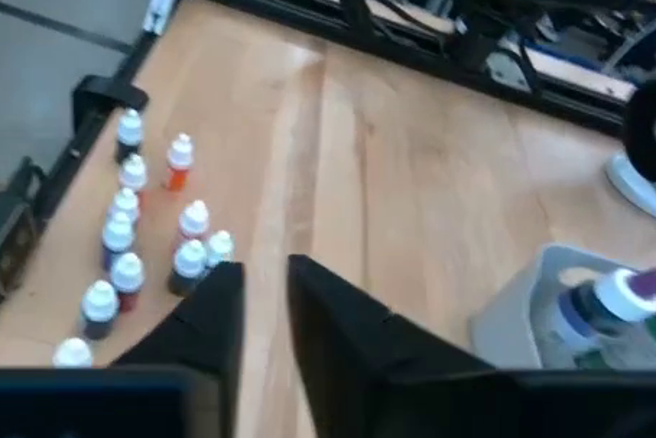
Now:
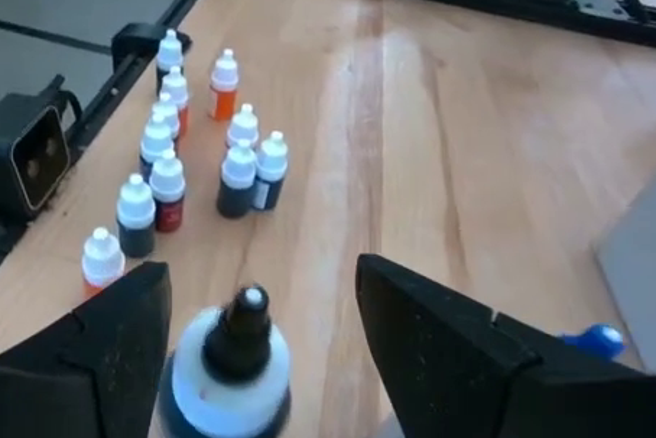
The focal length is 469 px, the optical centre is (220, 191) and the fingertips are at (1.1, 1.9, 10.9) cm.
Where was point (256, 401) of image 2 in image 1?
out of view
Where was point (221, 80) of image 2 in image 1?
[177, 160]
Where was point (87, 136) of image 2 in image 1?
[50, 204]
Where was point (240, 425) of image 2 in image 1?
out of view
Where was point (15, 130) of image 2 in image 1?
out of view
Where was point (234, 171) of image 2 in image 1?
[186, 265]
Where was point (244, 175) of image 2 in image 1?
[194, 268]
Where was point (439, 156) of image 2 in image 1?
[360, 230]
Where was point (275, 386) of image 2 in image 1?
out of view
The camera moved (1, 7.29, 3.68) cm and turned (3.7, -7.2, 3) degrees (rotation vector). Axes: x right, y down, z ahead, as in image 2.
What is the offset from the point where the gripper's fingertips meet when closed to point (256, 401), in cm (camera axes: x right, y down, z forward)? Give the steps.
Same point in image 1: out of view, so can't triangulate
Depth ≈ 10.1 cm
Right of the camera = (x − centre x) × depth ÷ focal length = (256 − 220) × 10.1 ÷ 469 = 0.8 cm
Down from the camera = (y − centre y) × depth ÷ focal length = (401 − 191) × 10.1 ÷ 469 = 4.5 cm
From the fingertips = (right, down, depth) − fingertips = (0.8, 4.5, 10.1) − (1.1, 1.9, 10.9) = (-0.3, 2.6, -0.8) cm
Between the fingers? no
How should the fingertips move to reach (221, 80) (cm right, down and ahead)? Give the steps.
Same point in image 1: (177, 160)
Lens distortion: small
With the camera's turn undone = (177, 160) rotated by (-3.7, 7.2, -3) degrees = (235, 191)
Shift in y = 191 − 80 = 111 px
Pixels from centre = 191 − 191 = 0 px
Depth = (focal length × move down − pixels from centre × move ahead) ÷ shift = (469 × 7.29 − 0 × 3.68) ÷ 111 = (3419.01 − 0) ÷ 111 = 3419.01 ÷ 111 = 30.8 cm
Right of the camera = (x − centre x) × depth ÷ focal length = (221 − 220) × 30.8 ÷ 469 = 0.1 cm
Down from the camera = (y − centre y) × depth ÷ focal length = (80 − 191) × 30.8 ÷ 469 = -7.3 cm
From the fingertips = (right, down, depth) − fingertips = (0.1, -7.3, 30.8) − (1.1, 1.9, 10.9) = (-1.0, -9.2, 19.9) cm
Between the fingers? no
